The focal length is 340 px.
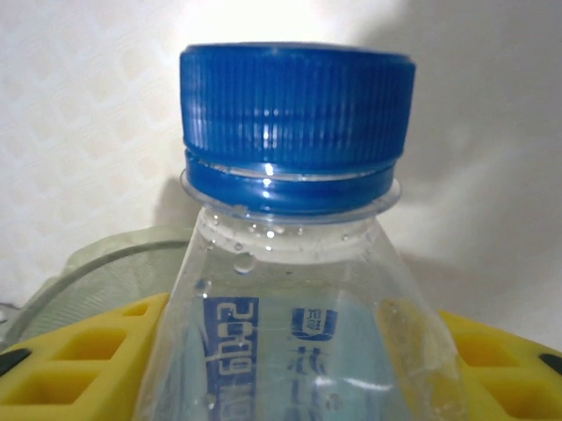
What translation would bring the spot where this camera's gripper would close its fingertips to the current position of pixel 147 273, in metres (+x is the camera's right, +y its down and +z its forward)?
(-0.123, 0.029, 0.219)

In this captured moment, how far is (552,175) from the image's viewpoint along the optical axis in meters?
0.347

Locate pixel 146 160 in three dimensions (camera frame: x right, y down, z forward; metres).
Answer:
(-0.151, -0.055, 0.388)

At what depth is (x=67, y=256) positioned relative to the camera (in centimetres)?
47.1

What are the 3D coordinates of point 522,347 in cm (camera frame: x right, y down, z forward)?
(4.8, 2.8, 6.8)

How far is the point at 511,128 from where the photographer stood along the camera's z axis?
0.326 m

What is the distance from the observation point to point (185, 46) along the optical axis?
32.4 cm

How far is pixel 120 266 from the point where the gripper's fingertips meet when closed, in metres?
0.239

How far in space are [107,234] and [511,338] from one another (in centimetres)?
46.3

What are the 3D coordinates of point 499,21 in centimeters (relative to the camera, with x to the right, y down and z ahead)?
(18.3, -15.6, 28.3)

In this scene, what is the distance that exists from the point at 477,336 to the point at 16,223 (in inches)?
21.48

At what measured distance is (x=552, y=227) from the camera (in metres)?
0.375

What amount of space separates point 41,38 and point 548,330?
684 mm

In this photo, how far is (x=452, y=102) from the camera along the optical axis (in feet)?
1.049

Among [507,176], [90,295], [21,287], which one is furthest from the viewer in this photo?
[21,287]

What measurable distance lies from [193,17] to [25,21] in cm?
16.7

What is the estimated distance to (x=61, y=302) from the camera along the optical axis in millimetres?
246

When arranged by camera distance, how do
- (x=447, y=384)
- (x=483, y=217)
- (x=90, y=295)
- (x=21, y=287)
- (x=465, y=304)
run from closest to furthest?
1. (x=447, y=384)
2. (x=90, y=295)
3. (x=483, y=217)
4. (x=465, y=304)
5. (x=21, y=287)

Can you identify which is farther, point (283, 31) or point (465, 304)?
point (465, 304)

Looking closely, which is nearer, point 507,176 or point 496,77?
point 496,77

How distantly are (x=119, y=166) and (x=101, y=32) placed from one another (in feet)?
0.455

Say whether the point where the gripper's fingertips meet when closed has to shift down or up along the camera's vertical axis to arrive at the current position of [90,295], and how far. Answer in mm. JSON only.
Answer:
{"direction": "down", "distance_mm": 40}

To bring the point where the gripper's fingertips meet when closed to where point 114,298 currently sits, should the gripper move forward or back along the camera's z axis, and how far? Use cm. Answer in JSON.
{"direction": "forward", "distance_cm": 20.4}

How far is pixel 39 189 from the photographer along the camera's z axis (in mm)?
423

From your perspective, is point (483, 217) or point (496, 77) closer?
point (496, 77)

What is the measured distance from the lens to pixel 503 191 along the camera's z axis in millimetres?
361

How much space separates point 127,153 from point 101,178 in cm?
5.2
